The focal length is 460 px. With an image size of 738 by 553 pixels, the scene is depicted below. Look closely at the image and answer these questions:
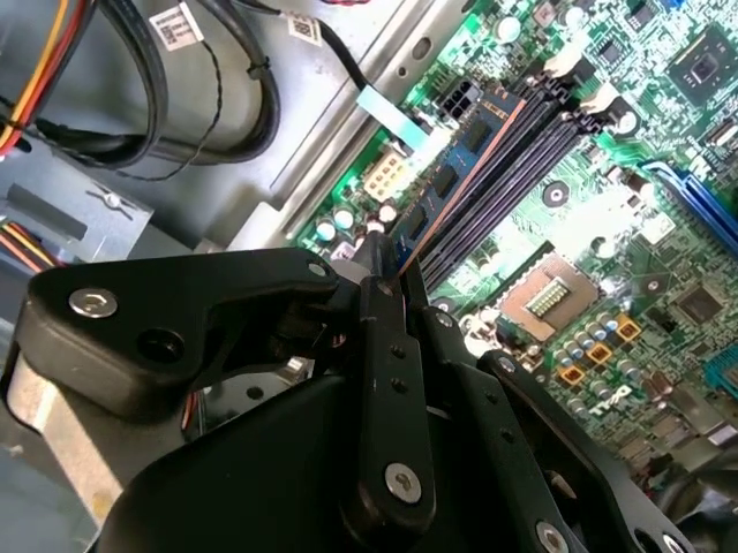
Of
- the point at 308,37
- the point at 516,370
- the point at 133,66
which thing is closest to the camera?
the point at 516,370

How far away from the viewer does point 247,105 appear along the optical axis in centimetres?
19.8

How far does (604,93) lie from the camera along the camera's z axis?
0.17m

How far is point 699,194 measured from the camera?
19.6 centimetres

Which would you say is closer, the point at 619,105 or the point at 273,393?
the point at 619,105

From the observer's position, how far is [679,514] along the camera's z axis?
0.22 metres

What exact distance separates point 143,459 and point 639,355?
0.26 metres

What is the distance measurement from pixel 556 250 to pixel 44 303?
0.675 feet

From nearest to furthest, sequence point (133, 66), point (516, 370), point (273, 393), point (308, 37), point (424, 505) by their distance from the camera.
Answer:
point (424, 505)
point (516, 370)
point (308, 37)
point (133, 66)
point (273, 393)

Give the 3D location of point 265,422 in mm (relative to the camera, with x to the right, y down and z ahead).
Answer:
(-16, 23, 71)

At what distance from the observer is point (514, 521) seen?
0.209ft

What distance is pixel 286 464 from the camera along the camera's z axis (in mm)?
65

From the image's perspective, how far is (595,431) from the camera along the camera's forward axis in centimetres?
27.4

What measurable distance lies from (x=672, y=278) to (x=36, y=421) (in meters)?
0.26

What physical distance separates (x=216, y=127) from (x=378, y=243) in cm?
10.4

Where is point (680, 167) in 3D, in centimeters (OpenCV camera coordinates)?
(13.9, -4.8, 20.0)

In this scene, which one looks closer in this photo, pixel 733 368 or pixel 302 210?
pixel 302 210

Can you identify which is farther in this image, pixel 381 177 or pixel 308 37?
pixel 381 177

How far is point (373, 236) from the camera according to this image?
15.7 centimetres

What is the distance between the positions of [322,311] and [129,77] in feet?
0.49

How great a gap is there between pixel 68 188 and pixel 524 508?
16.5cm

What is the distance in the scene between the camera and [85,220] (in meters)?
0.16

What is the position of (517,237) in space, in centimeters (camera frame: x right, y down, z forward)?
(7.0, -1.8, 21.4)
